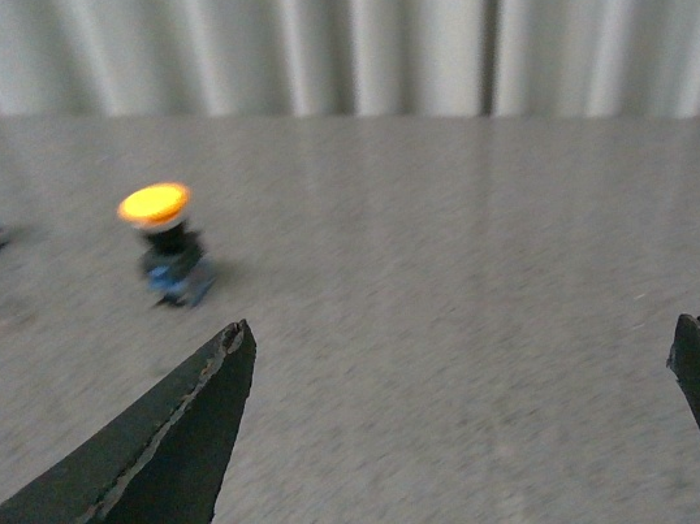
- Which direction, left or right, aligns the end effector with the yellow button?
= left
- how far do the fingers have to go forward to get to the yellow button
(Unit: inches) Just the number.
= 8.1
